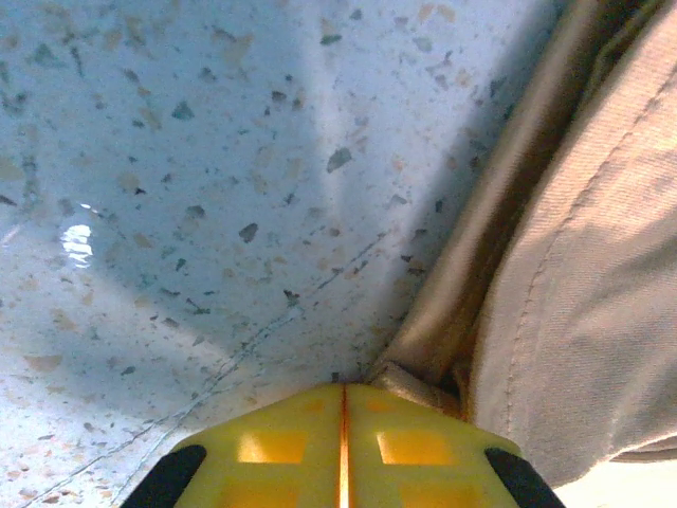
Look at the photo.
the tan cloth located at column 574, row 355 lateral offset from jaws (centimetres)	right: 5
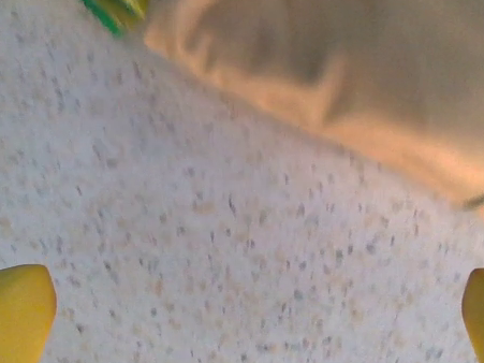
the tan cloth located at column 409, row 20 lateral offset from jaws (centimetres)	right: 5
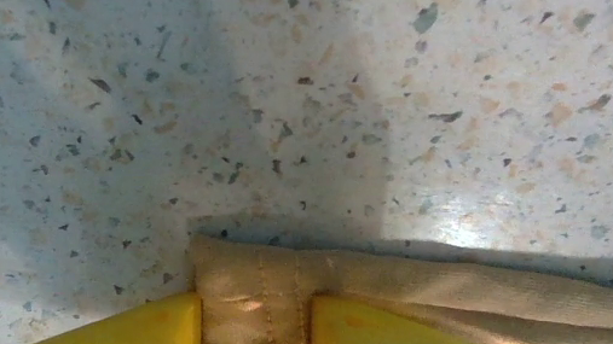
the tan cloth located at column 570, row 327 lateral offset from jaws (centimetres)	right: 6
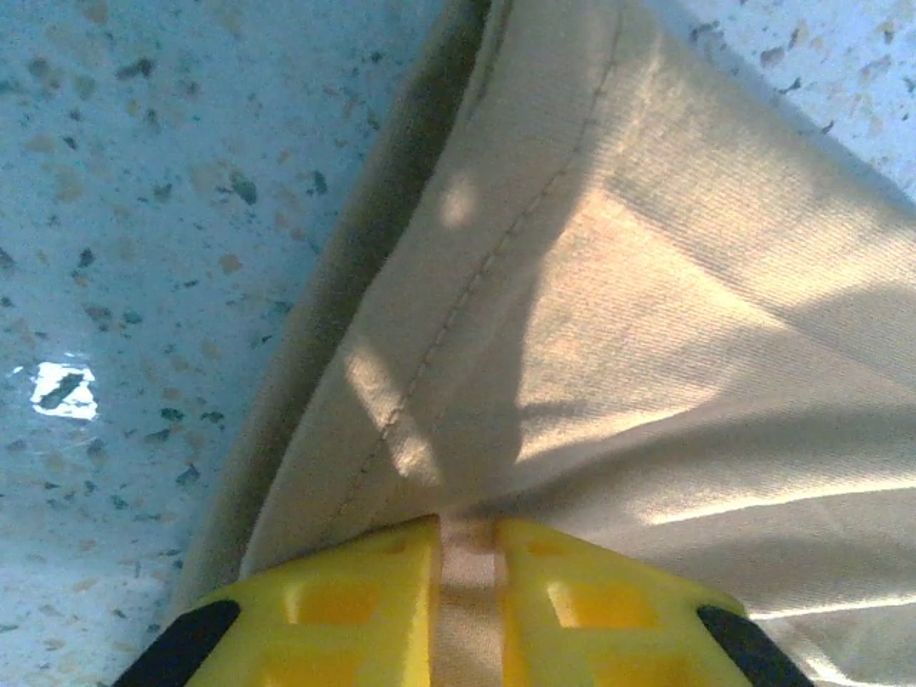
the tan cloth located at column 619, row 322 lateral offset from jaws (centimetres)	right: 2
